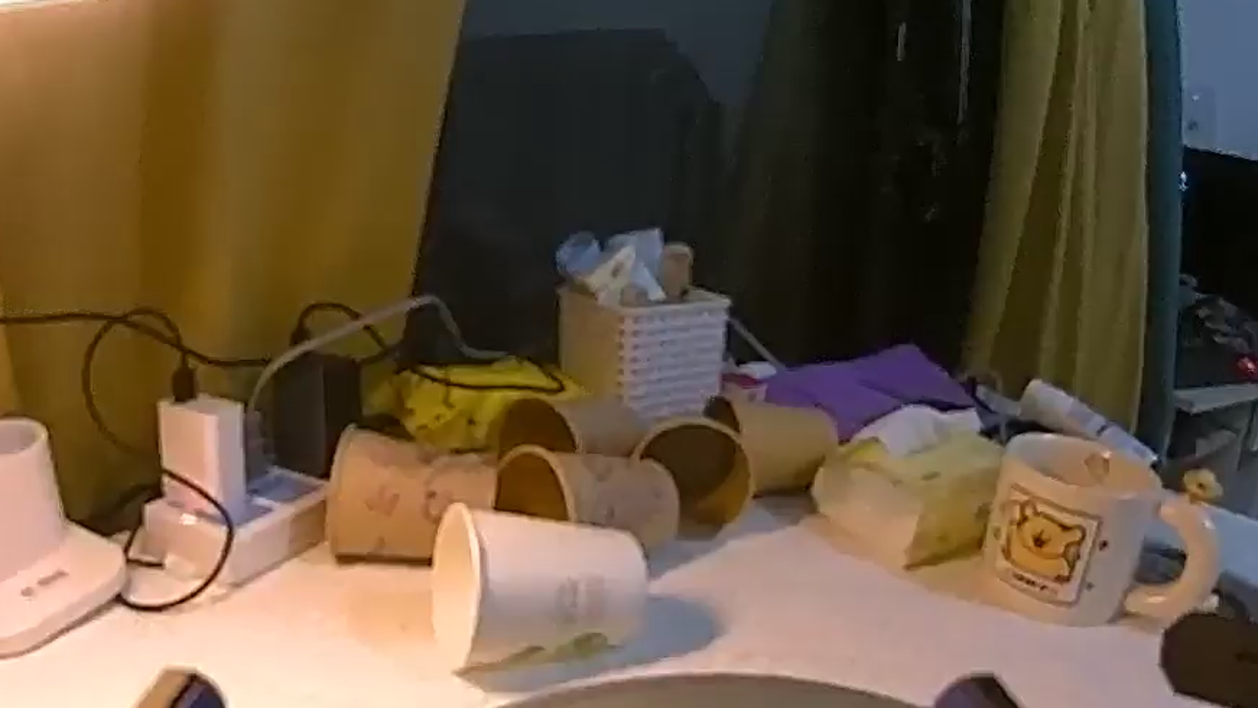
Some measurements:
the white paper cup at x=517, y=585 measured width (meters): 0.058
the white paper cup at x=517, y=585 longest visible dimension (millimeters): 96
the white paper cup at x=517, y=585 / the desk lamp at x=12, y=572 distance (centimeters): 25.6
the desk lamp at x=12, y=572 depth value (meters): 0.373
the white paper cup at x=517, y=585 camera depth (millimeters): 357
